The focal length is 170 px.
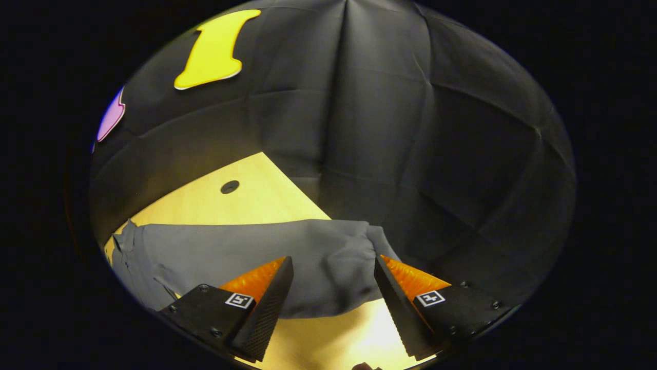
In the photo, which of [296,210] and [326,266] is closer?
[326,266]

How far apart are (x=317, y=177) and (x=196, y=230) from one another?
488 mm

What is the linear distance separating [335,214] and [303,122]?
0.425 metres

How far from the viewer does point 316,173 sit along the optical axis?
0.642 meters

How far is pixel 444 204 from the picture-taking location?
1.467 ft

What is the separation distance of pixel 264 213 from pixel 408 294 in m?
0.302

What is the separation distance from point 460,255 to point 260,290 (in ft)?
2.217

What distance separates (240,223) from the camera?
11.45 inches

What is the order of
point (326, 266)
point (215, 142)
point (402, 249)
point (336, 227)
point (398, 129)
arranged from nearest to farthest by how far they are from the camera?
point (326, 266)
point (336, 227)
point (215, 142)
point (398, 129)
point (402, 249)

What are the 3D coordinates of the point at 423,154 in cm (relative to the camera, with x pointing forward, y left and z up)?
(44.6, -29.6, 12.4)

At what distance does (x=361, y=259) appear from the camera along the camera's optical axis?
0.657 ft

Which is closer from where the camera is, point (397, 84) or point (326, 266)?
point (326, 266)

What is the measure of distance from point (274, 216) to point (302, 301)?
0.196 m

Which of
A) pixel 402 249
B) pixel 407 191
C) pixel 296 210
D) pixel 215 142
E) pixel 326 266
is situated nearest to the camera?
pixel 326 266

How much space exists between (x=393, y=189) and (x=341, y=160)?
0.216 meters

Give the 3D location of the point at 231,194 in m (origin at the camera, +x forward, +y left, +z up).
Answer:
(0.355, 0.244, -0.015)

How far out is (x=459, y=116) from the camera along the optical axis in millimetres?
337

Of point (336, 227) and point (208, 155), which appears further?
point (208, 155)

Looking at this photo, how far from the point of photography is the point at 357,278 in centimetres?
18.1

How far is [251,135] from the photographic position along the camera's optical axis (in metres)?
0.444

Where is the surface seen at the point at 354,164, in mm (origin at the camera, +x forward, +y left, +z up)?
(548, -86, 94)

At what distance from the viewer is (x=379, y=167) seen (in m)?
0.520

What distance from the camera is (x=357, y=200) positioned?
0.610 m
